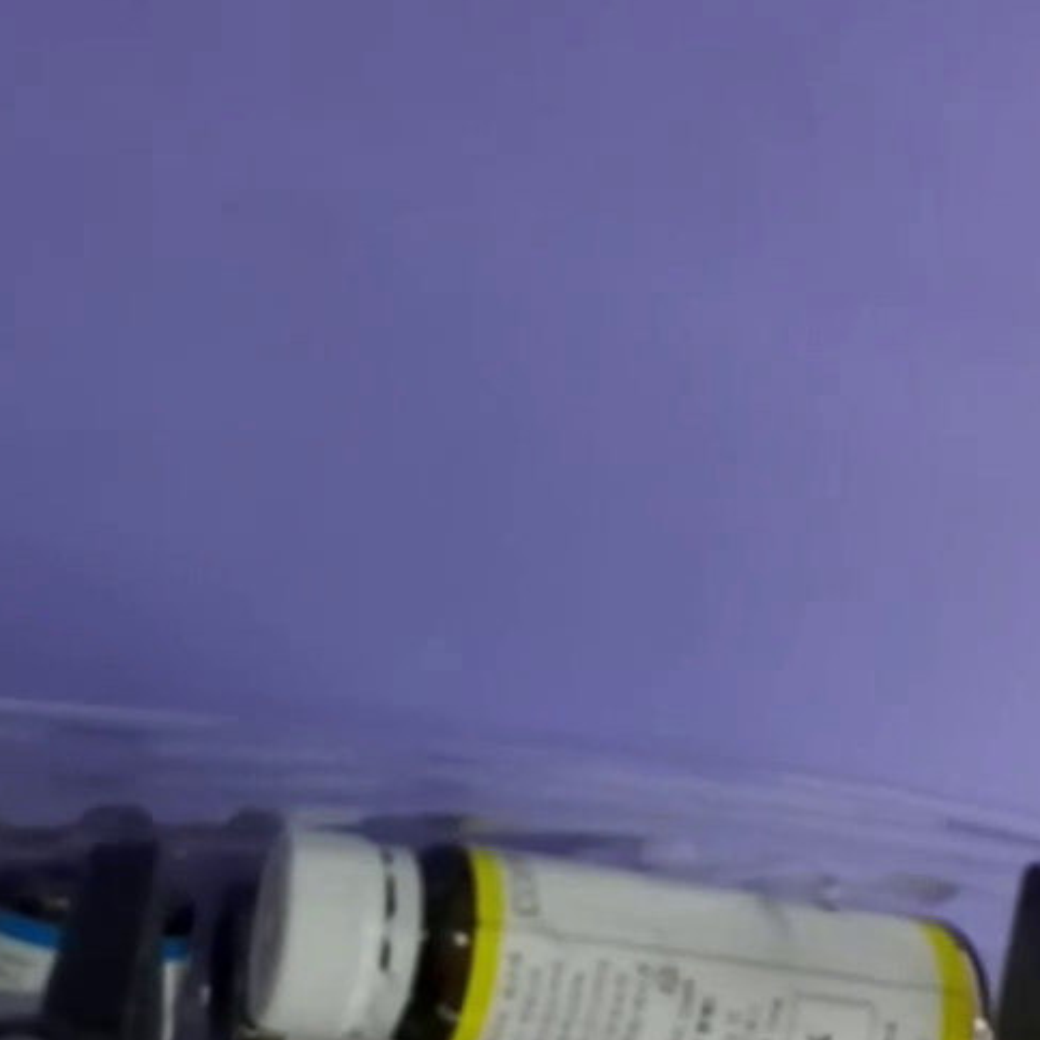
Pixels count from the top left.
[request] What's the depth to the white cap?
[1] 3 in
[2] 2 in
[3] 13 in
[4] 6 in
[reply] [4]
